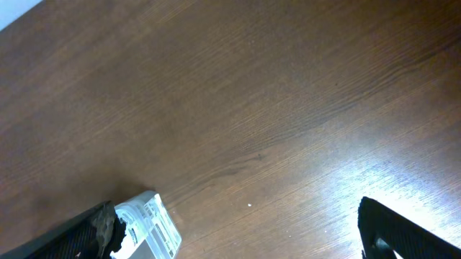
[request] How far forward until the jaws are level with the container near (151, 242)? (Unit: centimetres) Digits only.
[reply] 14.8
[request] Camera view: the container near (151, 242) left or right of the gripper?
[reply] left
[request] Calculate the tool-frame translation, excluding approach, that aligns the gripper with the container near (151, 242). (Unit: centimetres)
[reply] 10.4 to the left, 19.8 down
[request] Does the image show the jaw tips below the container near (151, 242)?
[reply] no
